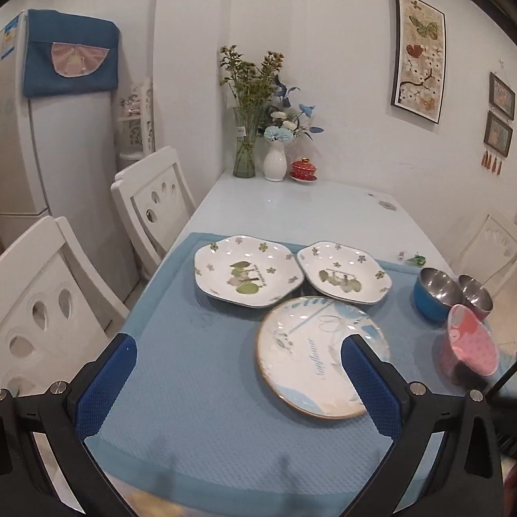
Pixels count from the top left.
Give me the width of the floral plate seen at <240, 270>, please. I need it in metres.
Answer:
0.185 metres
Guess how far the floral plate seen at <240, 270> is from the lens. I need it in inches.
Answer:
17.4 inches
